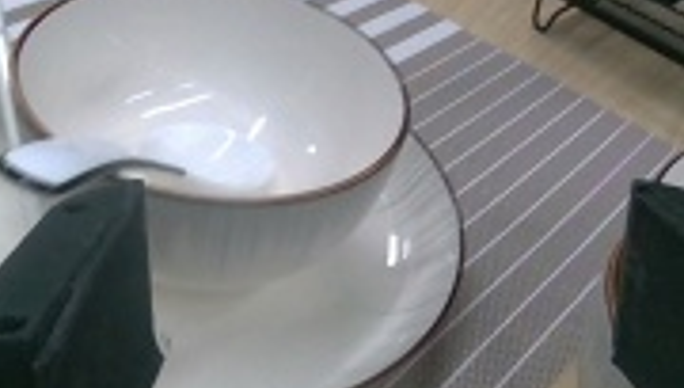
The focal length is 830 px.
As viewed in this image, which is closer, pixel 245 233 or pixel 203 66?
pixel 245 233

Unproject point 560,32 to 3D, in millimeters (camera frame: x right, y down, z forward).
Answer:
(123, -92, 473)

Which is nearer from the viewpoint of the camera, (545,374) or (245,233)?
(245,233)

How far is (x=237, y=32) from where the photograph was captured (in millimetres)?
285

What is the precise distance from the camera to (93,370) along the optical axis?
7.6 centimetres

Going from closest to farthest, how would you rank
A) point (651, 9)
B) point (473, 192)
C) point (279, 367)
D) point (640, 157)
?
point (279, 367)
point (473, 192)
point (640, 157)
point (651, 9)

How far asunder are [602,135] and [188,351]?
24.1 cm

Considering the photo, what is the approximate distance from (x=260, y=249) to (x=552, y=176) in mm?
191

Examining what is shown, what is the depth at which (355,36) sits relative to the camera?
10.82 inches

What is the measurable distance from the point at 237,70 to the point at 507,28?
223 millimetres

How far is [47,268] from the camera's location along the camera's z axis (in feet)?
0.25

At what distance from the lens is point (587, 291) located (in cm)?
31.5

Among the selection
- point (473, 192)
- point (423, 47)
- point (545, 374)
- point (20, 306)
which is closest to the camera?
point (20, 306)

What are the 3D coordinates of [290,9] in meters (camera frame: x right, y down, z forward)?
(-0.018, -0.064, 0.283)

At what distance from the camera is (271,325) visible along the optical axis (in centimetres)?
26.1

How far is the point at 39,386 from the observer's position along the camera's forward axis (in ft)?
0.21

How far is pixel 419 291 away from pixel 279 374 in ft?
0.17

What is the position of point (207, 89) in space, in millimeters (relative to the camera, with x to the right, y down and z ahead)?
(-47, -36, 285)

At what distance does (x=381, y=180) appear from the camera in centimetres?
23.3

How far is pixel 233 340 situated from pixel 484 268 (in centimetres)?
10.6

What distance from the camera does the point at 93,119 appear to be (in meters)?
0.26

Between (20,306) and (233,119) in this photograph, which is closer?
(20,306)

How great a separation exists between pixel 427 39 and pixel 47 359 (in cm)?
38.5
